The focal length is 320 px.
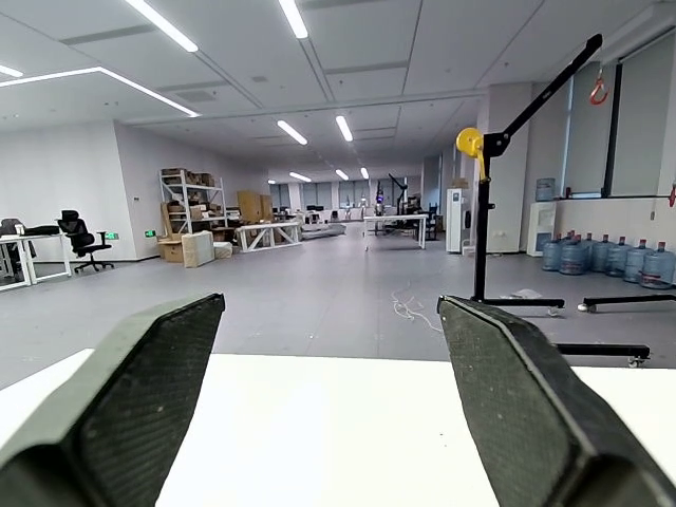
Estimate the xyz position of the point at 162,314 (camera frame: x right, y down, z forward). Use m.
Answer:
(-0.040, 0.009, 0.073)

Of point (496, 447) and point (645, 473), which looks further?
point (496, 447)

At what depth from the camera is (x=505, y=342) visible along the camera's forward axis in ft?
0.224

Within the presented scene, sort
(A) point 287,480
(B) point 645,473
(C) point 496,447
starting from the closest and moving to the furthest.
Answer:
(B) point 645,473, (C) point 496,447, (A) point 287,480

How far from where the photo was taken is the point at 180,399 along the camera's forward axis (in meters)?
0.075

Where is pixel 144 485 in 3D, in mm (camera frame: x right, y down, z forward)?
(-40, 43, 65)

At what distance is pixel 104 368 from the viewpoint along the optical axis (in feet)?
0.199

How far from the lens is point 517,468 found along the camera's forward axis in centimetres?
6.3

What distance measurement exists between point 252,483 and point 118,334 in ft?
0.926

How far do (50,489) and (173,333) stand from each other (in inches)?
1.29

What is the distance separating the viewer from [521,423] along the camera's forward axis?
6.2 cm

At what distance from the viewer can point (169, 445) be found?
7.1 centimetres

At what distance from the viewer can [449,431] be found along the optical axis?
1.117ft

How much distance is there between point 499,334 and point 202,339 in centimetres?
7.4

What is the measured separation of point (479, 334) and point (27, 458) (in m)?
0.091

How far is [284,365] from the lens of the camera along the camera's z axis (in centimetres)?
48.5

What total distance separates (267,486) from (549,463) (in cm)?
29.0

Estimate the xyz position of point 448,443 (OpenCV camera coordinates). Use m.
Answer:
(0.112, 0.169, 0.325)

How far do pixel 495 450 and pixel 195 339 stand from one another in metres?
0.076

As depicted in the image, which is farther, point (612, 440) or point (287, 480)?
point (287, 480)

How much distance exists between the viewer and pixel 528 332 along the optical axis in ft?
0.229

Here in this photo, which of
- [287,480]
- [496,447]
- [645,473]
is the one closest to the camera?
[645,473]
